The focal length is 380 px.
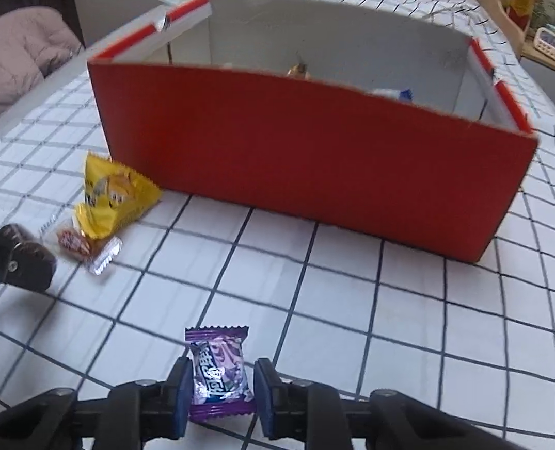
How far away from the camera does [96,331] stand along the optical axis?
0.650 feet

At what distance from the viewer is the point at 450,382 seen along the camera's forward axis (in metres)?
0.189

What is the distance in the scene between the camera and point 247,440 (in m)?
0.163

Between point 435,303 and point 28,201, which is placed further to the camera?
point 28,201

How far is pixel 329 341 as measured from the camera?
205 millimetres

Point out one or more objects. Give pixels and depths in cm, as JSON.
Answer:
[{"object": "table", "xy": [411, 316], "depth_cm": 21.9}, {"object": "purple candy", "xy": [218, 370], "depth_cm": 13.4}, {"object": "red box", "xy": [304, 163], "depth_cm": 23.2}]

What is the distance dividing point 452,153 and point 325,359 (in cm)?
13.2

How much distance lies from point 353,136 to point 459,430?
0.543 ft

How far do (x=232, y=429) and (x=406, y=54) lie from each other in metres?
0.367

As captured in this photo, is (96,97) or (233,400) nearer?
(233,400)

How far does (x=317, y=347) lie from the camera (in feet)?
0.661

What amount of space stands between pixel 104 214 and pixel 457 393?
0.241 metres

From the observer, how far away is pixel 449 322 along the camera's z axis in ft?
0.710

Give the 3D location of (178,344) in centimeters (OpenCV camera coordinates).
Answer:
(-5.3, 6.5, 19.7)

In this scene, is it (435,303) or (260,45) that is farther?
(260,45)

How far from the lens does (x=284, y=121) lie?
8.35 inches

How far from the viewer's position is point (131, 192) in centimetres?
24.6

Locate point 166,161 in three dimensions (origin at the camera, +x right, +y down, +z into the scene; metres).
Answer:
(-0.077, -0.046, 0.261)
